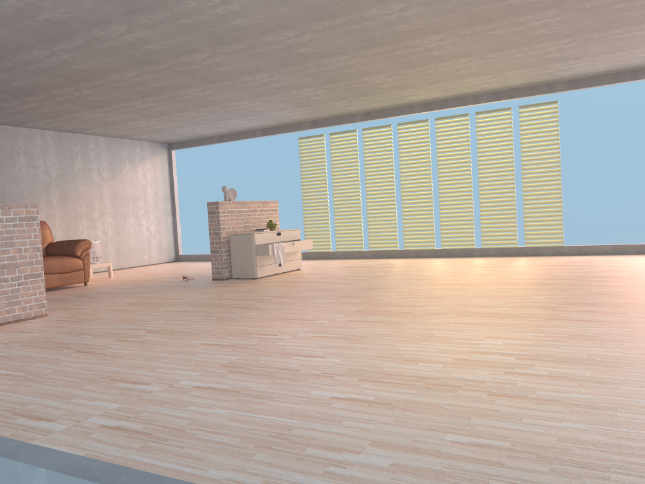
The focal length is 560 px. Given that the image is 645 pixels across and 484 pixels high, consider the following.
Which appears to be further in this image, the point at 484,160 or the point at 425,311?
the point at 484,160

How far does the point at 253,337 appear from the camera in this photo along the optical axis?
3.73 meters

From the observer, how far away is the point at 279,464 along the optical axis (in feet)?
5.84

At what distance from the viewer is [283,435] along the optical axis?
6.63 ft

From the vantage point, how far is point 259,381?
271 centimetres

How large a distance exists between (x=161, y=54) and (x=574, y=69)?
203 inches

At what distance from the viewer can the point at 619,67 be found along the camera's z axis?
23.8 ft

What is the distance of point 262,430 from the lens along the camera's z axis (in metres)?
2.07

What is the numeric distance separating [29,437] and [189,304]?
3316 mm

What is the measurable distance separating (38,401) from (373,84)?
19.3 feet

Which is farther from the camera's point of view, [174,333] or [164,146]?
[164,146]

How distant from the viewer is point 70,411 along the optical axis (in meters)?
2.43

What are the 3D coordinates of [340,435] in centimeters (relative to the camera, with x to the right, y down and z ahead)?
(6, 69, 199)

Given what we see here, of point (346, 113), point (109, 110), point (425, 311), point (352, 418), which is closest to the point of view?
point (352, 418)

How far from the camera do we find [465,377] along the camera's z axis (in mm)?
2579

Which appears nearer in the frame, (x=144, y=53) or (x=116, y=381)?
(x=116, y=381)

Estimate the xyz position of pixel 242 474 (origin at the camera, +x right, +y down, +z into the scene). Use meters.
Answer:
(-0.25, 0.72, 1.73)

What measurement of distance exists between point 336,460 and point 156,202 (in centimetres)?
1025

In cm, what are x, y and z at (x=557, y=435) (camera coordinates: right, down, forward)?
(79, 65, 188)

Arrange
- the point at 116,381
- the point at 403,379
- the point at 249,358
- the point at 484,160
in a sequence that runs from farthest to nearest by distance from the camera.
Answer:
the point at 484,160, the point at 249,358, the point at 116,381, the point at 403,379

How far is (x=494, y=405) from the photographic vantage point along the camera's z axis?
7.19ft

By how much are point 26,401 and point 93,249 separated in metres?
6.68

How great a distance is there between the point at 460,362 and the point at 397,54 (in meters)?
4.15
